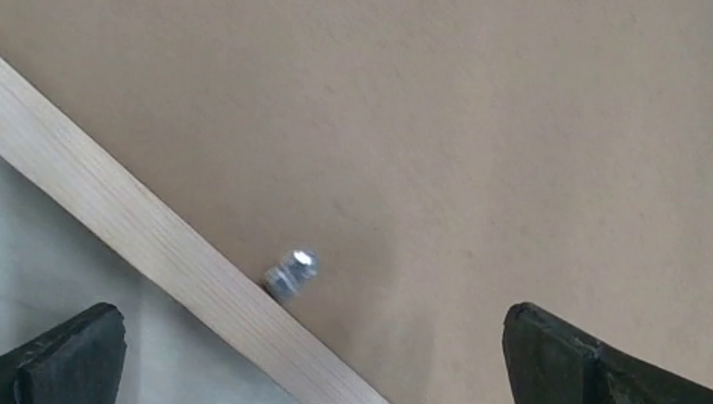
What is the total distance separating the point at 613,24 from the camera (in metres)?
0.217

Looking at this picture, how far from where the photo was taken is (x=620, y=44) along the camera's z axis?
0.219 m

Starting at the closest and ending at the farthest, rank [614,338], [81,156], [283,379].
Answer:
[81,156] → [283,379] → [614,338]

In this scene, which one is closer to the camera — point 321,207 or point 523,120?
point 321,207

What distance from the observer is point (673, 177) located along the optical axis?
0.234m

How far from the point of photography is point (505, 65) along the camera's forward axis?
200mm

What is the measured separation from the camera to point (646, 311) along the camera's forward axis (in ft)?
0.762

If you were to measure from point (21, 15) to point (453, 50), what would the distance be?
4.43 inches

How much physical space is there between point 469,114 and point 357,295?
63 millimetres

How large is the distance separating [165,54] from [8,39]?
0.113 feet

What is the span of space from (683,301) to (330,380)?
5.55 inches

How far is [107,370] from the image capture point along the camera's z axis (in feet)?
0.433

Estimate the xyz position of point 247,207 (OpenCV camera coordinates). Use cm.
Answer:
(-2.8, 0.2, 16.7)

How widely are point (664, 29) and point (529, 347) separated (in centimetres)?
14.4

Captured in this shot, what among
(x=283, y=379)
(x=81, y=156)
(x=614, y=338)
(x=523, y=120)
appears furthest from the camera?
(x=614, y=338)

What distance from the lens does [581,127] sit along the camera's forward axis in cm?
21.4

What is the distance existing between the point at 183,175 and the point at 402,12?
7.5 cm

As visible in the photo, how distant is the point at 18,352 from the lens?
10.5 cm

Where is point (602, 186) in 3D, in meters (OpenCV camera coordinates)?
(0.081, -0.005, 0.219)

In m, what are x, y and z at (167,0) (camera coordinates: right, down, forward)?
(-0.045, -0.048, 0.156)

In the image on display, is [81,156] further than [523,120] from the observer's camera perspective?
No

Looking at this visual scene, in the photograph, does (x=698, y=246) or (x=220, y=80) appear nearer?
(x=220, y=80)

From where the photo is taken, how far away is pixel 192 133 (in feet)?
0.525
